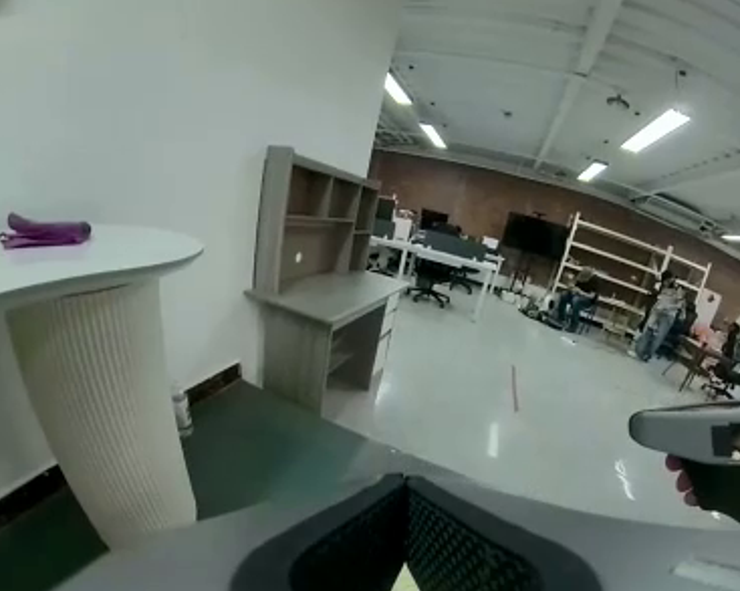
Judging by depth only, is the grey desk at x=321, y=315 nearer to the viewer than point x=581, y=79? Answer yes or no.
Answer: Yes.
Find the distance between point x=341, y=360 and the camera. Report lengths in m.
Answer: Roughly 1.747 m.
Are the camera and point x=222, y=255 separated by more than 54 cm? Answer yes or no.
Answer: Yes.
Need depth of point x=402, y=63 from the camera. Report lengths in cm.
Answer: I'd say 315.7 cm.
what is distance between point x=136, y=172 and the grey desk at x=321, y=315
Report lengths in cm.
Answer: Just about 76.9 cm.
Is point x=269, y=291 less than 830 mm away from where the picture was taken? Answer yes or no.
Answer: No.
